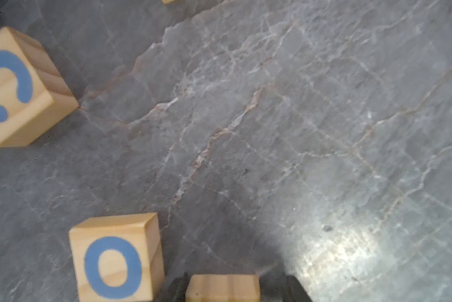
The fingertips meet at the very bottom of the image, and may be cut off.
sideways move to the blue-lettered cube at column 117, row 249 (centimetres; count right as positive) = -4.2
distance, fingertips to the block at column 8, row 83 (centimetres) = 11.3
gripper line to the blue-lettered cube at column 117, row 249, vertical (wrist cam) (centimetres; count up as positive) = +2.2
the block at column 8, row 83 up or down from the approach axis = up
